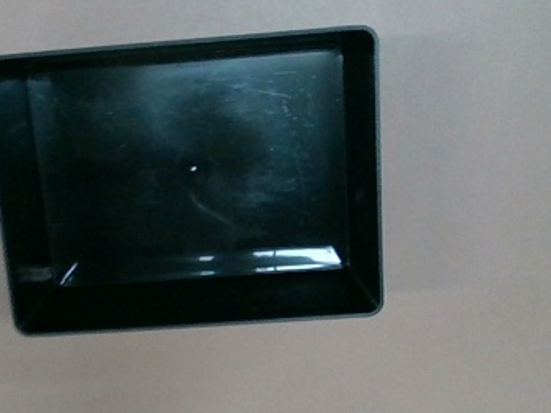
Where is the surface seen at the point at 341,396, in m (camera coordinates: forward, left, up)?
(0.666, -0.069, -0.203)

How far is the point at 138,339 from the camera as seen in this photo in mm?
639

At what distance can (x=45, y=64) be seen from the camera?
55.6cm

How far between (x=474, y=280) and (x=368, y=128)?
0.701 ft

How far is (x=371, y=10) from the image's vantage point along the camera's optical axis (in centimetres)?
58.1

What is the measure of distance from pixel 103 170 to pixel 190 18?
170mm

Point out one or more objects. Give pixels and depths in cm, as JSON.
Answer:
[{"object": "box", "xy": [363, 171], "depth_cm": 56.3}]

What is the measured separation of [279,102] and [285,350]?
0.259 m

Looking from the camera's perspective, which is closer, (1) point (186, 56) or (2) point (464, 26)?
(1) point (186, 56)

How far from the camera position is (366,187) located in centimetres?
56.4

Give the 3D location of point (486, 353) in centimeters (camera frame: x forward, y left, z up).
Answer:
(66.4, -21.8, -15.3)

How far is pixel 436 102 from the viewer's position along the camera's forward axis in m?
0.604

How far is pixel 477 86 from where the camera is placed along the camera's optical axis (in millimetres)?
602

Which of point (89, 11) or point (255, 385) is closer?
point (89, 11)

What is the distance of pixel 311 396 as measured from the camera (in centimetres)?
66.4

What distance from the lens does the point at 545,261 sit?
2.116 ft

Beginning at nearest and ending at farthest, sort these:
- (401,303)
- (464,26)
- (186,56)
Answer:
(186,56) < (464,26) < (401,303)

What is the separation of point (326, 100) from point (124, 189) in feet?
0.711
